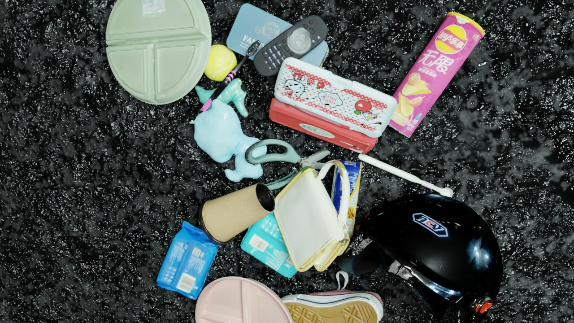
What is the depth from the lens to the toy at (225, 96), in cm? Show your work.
Edge pixels: (196, 93), (246, 93)
Real size across the view ~ 9.4 cm
Size in pixels = 246 - 196 = 50 px
Focal length ~ 410 px
Depth = focal length * real size / size in pixels = 410 * 9.4 / 50 = 77.1 cm
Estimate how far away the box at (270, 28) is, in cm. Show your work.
Edge pixels: (233, 23), (321, 66)
Real size across the view ~ 17.6 cm
Size in pixels = sqrt((321 - 233)**2 + (66 - 23)**2) = 98 px
Depth = focal length * real size / size in pixels = 410 * 17.6 / 98 = 73.6 cm
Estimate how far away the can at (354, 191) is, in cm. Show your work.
Edge pixels: (359, 161), (349, 236)
Real size across the view ~ 14.2 cm
Size in pixels = sqrt((359 - 349)**2 + (236 - 161)**2) = 76 px
Depth = focal length * real size / size in pixels = 410 * 14.2 / 76 = 76.6 cm
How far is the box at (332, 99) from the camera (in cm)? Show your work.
Edge pixels: (274, 84), (386, 127)
Real size across the view ~ 20.7 cm
Size in pixels = sqrt((386 - 274)**2 + (127 - 84)**2) = 120 px
Depth = focal length * real size / size in pixels = 410 * 20.7 / 120 = 70.7 cm
